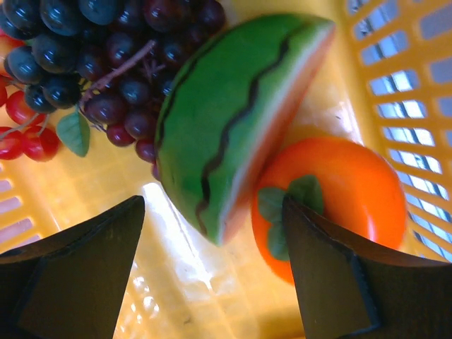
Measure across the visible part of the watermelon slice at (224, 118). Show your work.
Real size ~ 10.6 cm
Edge pixels: (179, 211), (276, 15)
Size in the image = sqrt((276 - 179)**2 + (211 - 15)**2) = 219 px
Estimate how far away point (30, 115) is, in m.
0.183
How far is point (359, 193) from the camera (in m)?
0.121
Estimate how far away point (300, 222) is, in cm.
11.4
